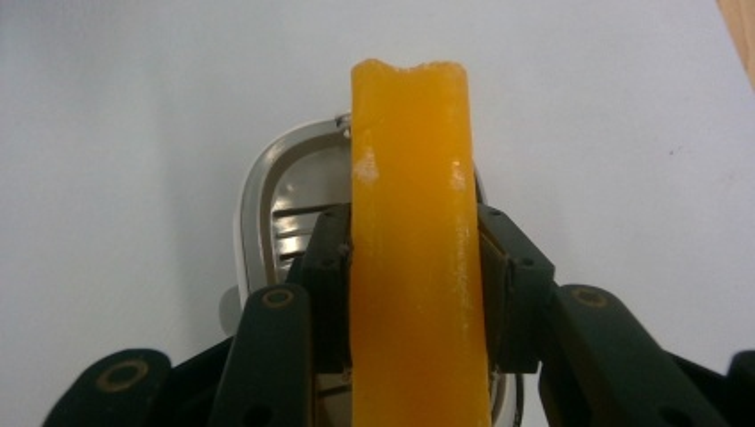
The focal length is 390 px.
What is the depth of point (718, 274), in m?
0.182
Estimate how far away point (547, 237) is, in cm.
18.3
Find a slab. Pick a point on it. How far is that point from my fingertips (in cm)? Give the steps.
Where the fingertips would meet: pixel (407, 235), depth ≈ 11.2 cm
Slab: pixel (412, 241), depth ≈ 8.0 cm
Forward = object depth - fingertip depth = 8.0 - 11.2 = -3.2 cm
Right of the fingertips ≈ -0.1 cm
Down from the fingertips ≈ -0.1 cm
Total distance = √(forward² + right² + down²) = √((-3.2)² + (-0.1)² + (-0.1)²) = 3.2 cm
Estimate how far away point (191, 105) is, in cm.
19.0
